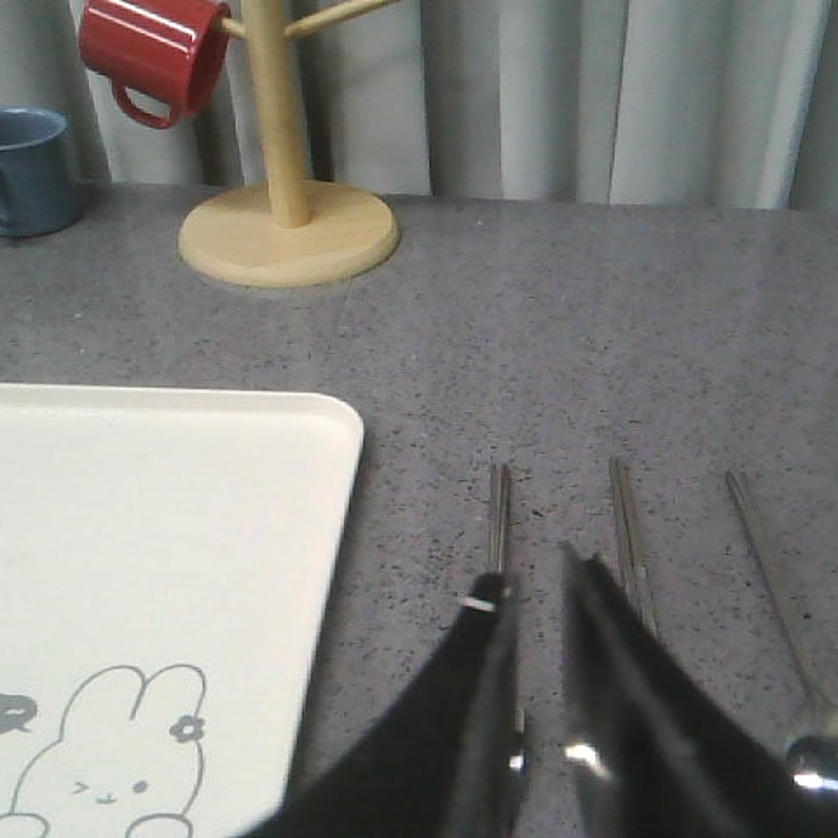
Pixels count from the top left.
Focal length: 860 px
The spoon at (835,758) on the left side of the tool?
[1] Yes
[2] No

2

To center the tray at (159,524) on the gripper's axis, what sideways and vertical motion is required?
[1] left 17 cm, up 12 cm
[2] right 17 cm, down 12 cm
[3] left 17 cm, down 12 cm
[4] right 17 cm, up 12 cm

3

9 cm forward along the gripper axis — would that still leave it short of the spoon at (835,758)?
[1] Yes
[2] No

1

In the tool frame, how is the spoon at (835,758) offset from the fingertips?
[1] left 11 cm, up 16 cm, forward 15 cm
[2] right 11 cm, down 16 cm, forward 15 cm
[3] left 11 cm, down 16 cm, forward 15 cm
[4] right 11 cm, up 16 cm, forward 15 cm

2

